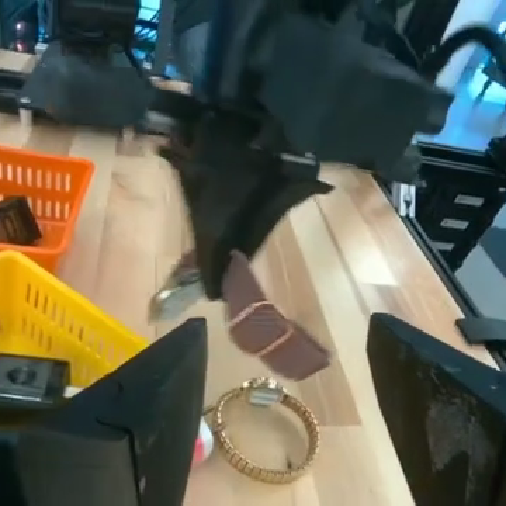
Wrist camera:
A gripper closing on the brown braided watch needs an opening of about 0.064 m.
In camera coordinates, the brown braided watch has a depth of 0.280 m.
